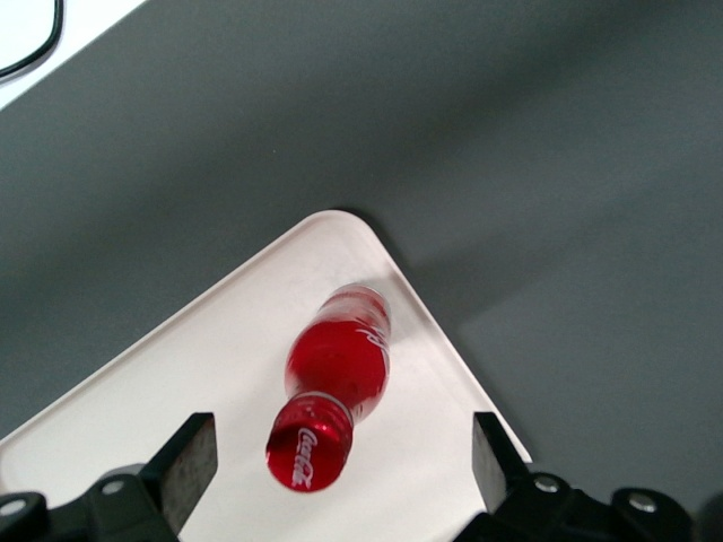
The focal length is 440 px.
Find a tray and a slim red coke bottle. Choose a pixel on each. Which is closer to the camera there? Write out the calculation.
Tray: at (215, 358), depth ~ 32.1 cm
Slim red coke bottle: at (337, 366), depth ~ 18.3 cm
Comparison: 18.3 < 32.1
Closer to the camera: slim red coke bottle
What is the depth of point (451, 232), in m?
0.306
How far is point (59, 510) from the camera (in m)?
0.097
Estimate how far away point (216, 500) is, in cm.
33.6
